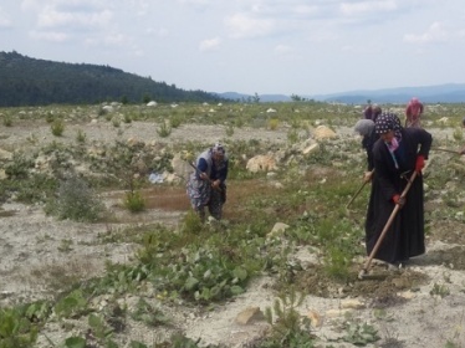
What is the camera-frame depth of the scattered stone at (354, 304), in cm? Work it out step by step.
Edge pixels: (340, 304), (364, 304)
Real size across the line of sight ≈ 18.8 cm
Apparent size = 364 - 340 = 24 px
Focal length ≈ 680 px
Depth = focal length · real size / apparent size = 680 · 18.8 / 24 = 532.7 cm
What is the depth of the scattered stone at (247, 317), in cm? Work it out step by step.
Edge pixels: (235, 321), (262, 311)
Real size across the line of sight ≈ 21.8 cm
Apparent size = √((262 - 235)² + (321 - 311)²) = 29 px
Depth = focal length · real size / apparent size = 680 · 21.8 / 29 = 511.2 cm
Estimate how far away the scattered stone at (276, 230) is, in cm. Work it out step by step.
Edge pixels: (269, 236), (284, 223)
Real size across the line of sight ≈ 23.4 cm
Apparent size = √((284 - 269)² + (236 - 223)²) = 20 px
Depth = focal length · real size / apparent size = 680 · 23.4 / 20 = 795.6 cm
